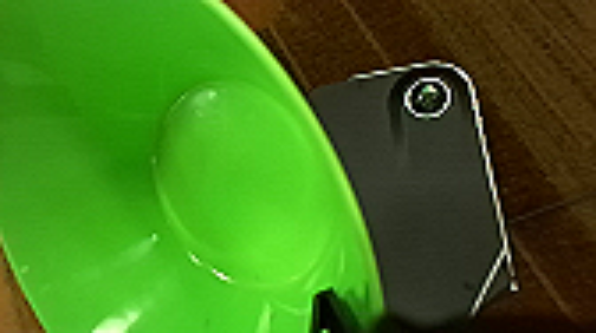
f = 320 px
the surface at x=26, y=196 distance from viewpoint: 15.3 centimeters
the surface at x=186, y=125 depth (from camera): 17.0 centimeters
the surface at x=172, y=200 depth from viewpoint: 18.3 centimeters
depth of the surface at x=211, y=97: 15.8 centimeters
the surface at x=519, y=76 depth (from camera): 62.2 centimeters
the surface at x=83, y=132 camera range: 16.1 centimeters
